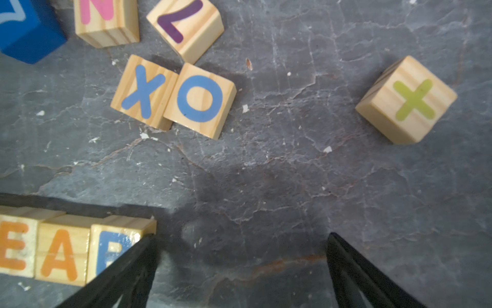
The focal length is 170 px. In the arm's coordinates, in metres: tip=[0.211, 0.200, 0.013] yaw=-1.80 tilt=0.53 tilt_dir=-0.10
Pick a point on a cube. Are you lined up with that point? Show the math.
Cube: at (141, 98)
Where the gripper would land: (243, 242)
Offset right in the picture: about -0.055 m
Offset up in the picture: about 0.074 m
Picture right, in the arm's axes = (cos(yaw), sin(yaw)) = (cos(-1.80), sin(-1.80)) = (-0.227, -0.974)
Picture up, in the arm's axes = (-sin(yaw), cos(yaw)) = (0.974, -0.227)
Move = offset right * picture right + offset up * picture up = -0.055 * (-0.227, -0.974) + 0.074 * (0.974, -0.227) = (0.085, 0.037) m
New position = tip + move = (0.211, 0.200) + (0.085, 0.037) = (0.296, 0.237) m
Distance to move = sqrt(0.085^2 + 0.037^2) = 0.093 m
Lined up (within 0.02 m)? 0.093 >= 0.02, so no
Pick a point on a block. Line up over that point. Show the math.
Block: at (409, 98)
Where the gripper would land: (243, 242)
Offset right in the picture: about 0.082 m
Offset up in the picture: about 0.074 m
Picture right, in the arm's axes = (cos(yaw), sin(yaw)) = (cos(-1.80), sin(-1.80)) = (-0.227, -0.974)
Picture up, in the arm's axes = (-sin(yaw), cos(yaw)) = (0.974, -0.227)
Move = offset right * picture right + offset up * picture up = 0.082 * (-0.227, -0.974) + 0.074 * (0.974, -0.227) = (0.053, -0.097) m
New position = tip + move = (0.211, 0.200) + (0.053, -0.097) = (0.264, 0.103) m
Distance to move = sqrt(0.053^2 + (-0.097)^2) = 0.111 m
Lined up before moving (within 0.02 m)? 0.111 >= 0.02, so no
